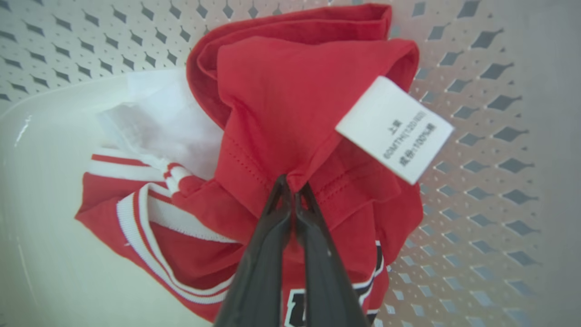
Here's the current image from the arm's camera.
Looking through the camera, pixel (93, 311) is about 15.2 cm away.
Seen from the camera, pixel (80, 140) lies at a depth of 15.3 cm.
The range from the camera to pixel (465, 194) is 11.3 cm.
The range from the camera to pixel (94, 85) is 15.0 cm.
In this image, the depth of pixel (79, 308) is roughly 14.8 cm.
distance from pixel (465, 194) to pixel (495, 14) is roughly 8.3 cm
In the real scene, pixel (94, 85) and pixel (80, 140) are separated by 4.2 cm, point to point.
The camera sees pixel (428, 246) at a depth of 13.4 cm.
